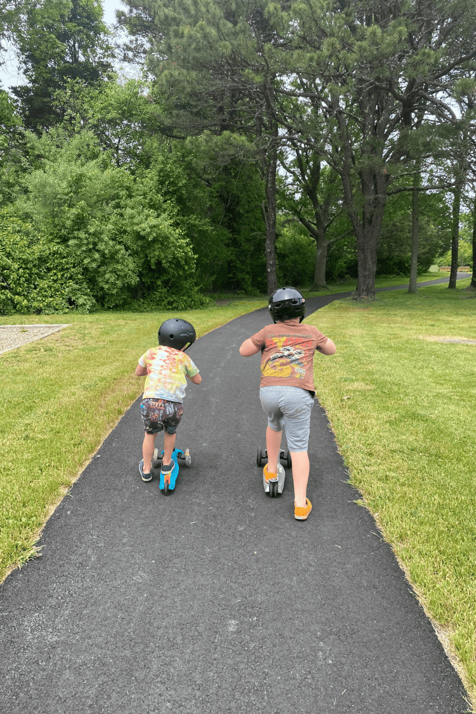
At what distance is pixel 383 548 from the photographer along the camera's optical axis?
9.05 feet

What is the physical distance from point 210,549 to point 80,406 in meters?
3.56

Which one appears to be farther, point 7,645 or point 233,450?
point 233,450

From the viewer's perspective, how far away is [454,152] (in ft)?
48.7

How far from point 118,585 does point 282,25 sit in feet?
53.5

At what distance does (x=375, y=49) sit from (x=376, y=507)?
15190mm

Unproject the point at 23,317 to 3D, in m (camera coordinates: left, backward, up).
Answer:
(7.75, -14.24, 1.43)

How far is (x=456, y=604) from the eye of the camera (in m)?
2.23

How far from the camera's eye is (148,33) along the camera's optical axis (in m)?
21.5

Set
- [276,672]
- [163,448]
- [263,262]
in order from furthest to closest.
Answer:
[263,262]
[163,448]
[276,672]

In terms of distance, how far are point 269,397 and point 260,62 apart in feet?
50.2

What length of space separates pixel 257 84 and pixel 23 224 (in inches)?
418

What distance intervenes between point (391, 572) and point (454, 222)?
2845 centimetres

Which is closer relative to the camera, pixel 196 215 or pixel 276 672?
pixel 276 672

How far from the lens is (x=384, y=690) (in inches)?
70.5

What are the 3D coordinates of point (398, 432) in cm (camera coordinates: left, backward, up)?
(-191, -468, -90)

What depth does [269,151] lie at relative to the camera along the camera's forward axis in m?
18.7

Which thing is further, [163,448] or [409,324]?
[409,324]

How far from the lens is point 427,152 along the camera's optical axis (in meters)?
15.2

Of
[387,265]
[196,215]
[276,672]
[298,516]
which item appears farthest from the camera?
[387,265]

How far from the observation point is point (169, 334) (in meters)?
3.45

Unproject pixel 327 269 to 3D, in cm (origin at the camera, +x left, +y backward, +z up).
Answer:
(-911, -4012, 893)

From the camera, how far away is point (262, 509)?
325 centimetres
